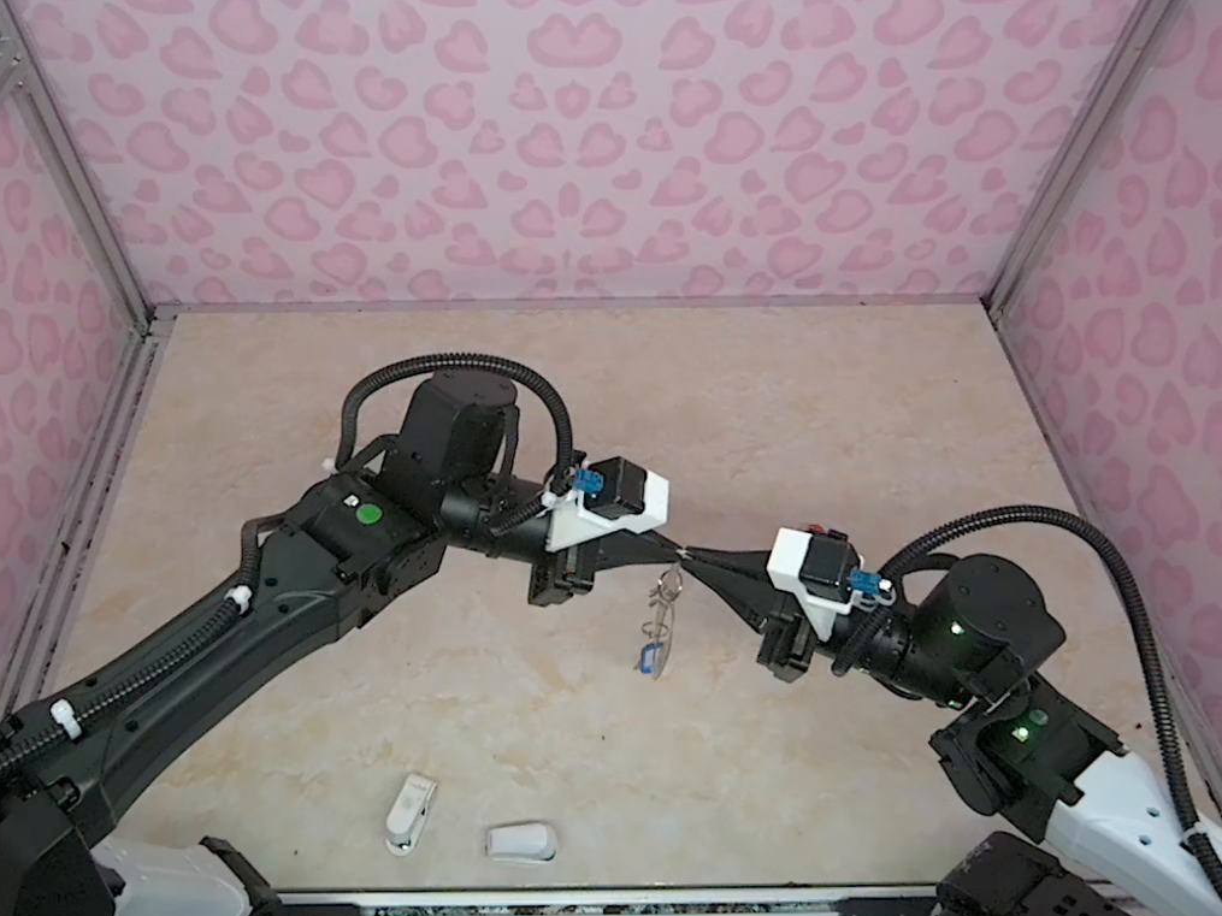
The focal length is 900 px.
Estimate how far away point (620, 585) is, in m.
0.675
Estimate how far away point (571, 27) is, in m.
0.970
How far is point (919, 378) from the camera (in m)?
1.148
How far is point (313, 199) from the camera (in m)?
1.130
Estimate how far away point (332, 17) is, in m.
0.955
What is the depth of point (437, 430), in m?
0.557
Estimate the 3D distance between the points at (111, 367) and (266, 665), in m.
0.849
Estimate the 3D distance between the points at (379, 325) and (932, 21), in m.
0.745
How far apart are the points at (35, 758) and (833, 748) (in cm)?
70.5
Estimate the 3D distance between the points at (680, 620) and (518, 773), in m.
0.228
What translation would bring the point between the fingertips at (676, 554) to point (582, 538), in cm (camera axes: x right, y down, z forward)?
-7.3, -2.4, -7.2
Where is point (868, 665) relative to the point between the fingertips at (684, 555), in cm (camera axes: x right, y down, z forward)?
11.5, 6.4, -5.3
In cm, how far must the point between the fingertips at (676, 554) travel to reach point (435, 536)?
19.4
